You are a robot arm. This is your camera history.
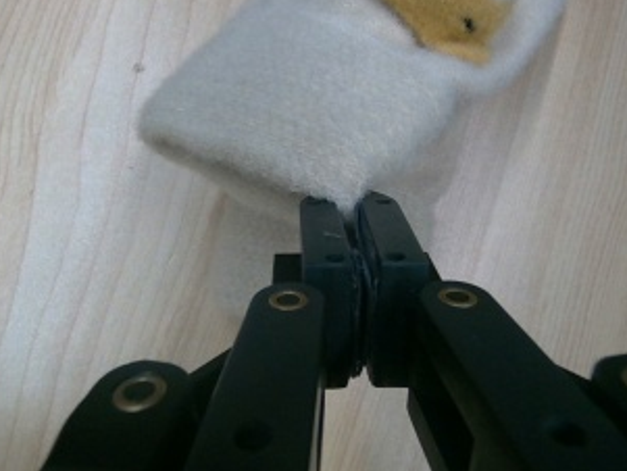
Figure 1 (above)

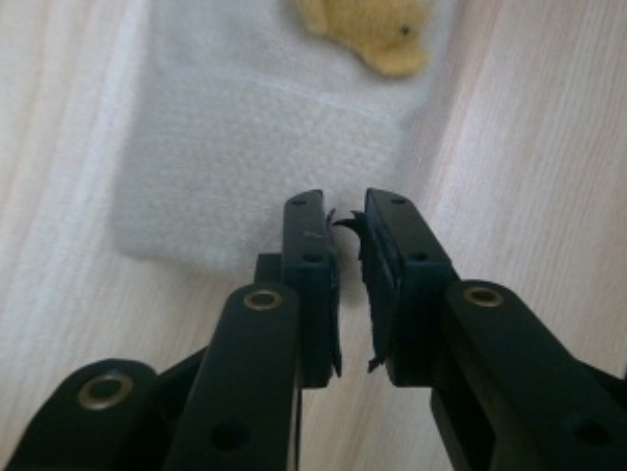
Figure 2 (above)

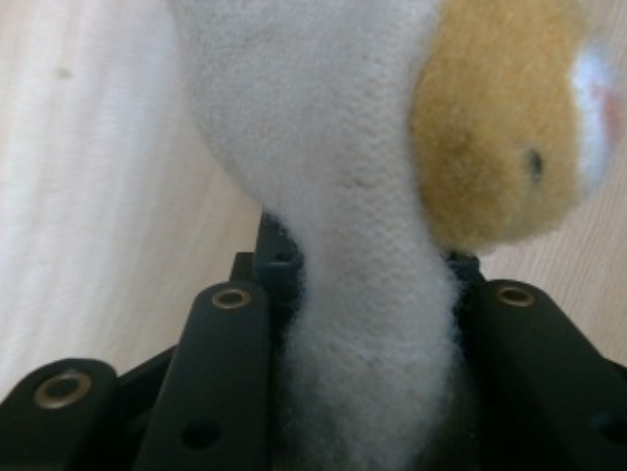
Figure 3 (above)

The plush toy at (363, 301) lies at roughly 7.1 cm from the camera.
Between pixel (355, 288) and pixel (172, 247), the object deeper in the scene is pixel (172, 247).
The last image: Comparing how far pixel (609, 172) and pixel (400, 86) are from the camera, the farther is pixel (609, 172).
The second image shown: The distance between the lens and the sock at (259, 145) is 13.5 cm.
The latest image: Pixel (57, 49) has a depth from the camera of 15.8 cm.
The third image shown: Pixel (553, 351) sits 6.4 cm from the camera.
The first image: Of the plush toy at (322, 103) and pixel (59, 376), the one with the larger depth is pixel (59, 376).
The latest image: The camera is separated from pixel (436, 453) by 6.9 cm.
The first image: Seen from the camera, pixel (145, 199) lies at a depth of 17.0 cm.
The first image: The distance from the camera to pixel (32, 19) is 17.9 cm.
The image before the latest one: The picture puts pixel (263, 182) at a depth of 13.6 cm.
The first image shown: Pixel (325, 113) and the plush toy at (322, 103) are 0.4 cm apart.
